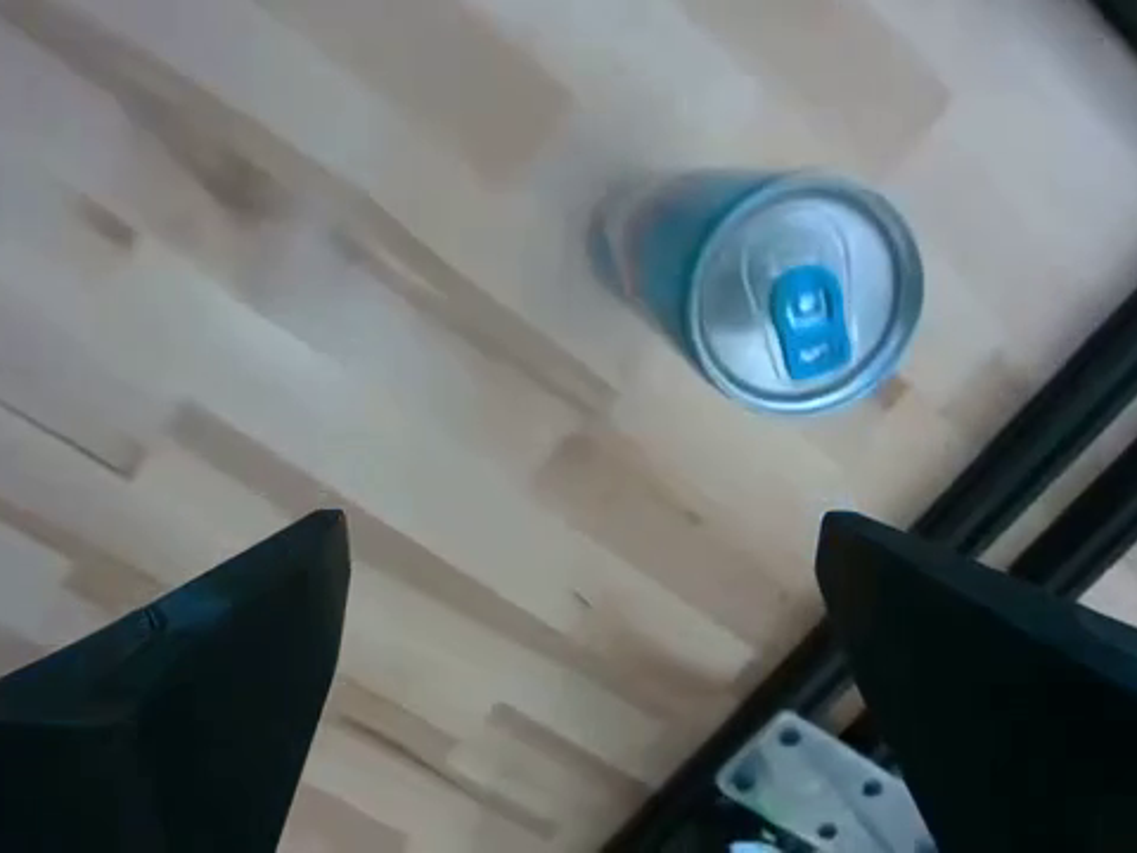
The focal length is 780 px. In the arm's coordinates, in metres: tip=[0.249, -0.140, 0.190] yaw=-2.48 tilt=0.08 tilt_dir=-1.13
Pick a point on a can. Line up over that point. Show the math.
Can: pixel (763, 259)
Where the gripper would land: (551, 328)
Error right in the picture ≈ 0.040 m
Error up in the picture ≈ 0.036 m
Picture right, in the arm's axes = (cos(yaw), sin(yaw)) = (cos(-2.48), sin(-2.48)) = (-0.789, -0.614)
Picture up, in the arm's axes = (-sin(yaw), cos(yaw)) = (0.614, -0.789)
Move = error right × picture right + error up × picture up = 0.040 × (-0.789, -0.614) + 0.036 × (0.614, -0.789) = (-0.009, -0.053) m
Target = tip + move = (0.249, -0.140) + (-0.009, -0.053) = (0.240, -0.193) m
Length of the move = √((-0.009)² + (-0.053)²) = 0.054 m
Already lined up (within 0.02 m)? 0.054 ≥ 0.02, so no
